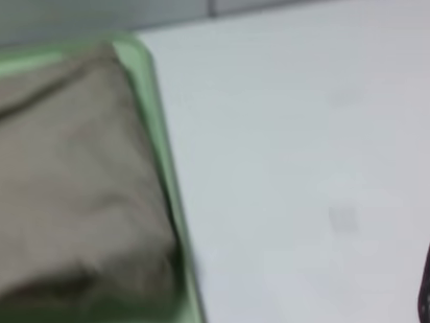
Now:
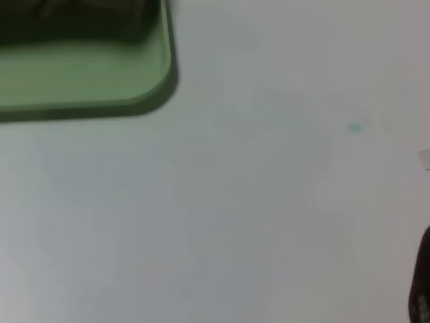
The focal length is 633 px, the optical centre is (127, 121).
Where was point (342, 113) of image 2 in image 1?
out of view
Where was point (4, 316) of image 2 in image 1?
out of view
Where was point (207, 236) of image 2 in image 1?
out of view
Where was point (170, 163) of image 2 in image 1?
out of view
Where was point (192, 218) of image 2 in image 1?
out of view
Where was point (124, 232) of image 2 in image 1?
out of view
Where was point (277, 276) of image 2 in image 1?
out of view
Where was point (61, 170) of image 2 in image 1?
out of view
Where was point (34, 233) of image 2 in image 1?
out of view
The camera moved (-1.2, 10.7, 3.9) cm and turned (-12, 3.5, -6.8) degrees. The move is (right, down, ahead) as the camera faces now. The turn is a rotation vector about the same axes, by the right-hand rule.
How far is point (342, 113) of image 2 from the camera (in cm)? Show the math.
Match in image 1: out of view, so can't triangulate
Depth ≈ 37.5 cm
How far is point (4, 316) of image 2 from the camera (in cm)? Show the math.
Match in image 1: out of view, so can't triangulate
Depth ≈ 31.6 cm
